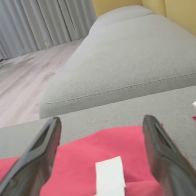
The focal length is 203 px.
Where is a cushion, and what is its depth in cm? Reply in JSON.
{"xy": [143, 57], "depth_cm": 59.3}
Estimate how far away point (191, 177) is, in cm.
6.8
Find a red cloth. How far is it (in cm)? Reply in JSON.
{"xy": [82, 172], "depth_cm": 20.6}
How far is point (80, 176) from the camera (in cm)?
20.5
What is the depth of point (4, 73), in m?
2.75
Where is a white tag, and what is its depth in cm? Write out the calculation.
Pixel: (109, 189)
Edges: (96, 190), (125, 187)
Span in the image = √((125 - 96)² + (190 - 187)²) = 29 px
Actual span ≈ 2.4 cm
Depth = focal length · actual span / span in the image = 203 · 2.4 / 29 = 16.8 cm
